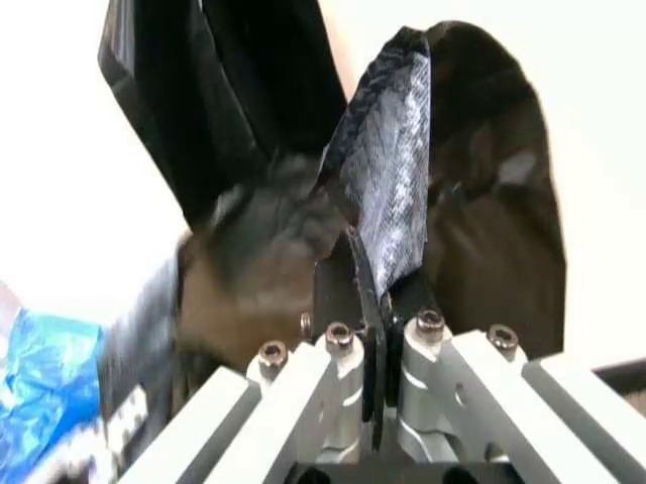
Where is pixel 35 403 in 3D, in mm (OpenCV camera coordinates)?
(-500, 213, 569)

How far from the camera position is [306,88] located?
1.265 feet

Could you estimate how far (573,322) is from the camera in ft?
1.700

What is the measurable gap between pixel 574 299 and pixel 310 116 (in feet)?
1.510

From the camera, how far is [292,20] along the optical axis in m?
0.351

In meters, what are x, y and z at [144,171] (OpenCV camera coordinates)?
(-0.290, -0.089, 0.540)

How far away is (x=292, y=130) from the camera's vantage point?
41.2 cm

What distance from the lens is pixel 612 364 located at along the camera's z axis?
0.542 metres

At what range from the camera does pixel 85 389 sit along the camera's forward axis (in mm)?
609

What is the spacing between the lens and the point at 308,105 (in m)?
0.395

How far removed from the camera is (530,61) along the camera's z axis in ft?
1.267

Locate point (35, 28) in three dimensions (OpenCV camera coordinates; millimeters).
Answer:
(-416, -236, 475)

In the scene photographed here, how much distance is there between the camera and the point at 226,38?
358 millimetres
